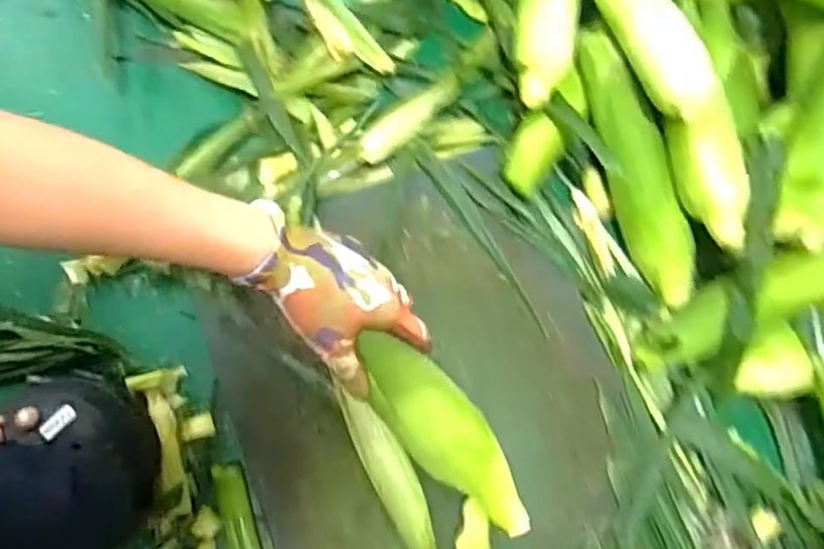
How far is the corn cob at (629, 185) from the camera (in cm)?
55.8
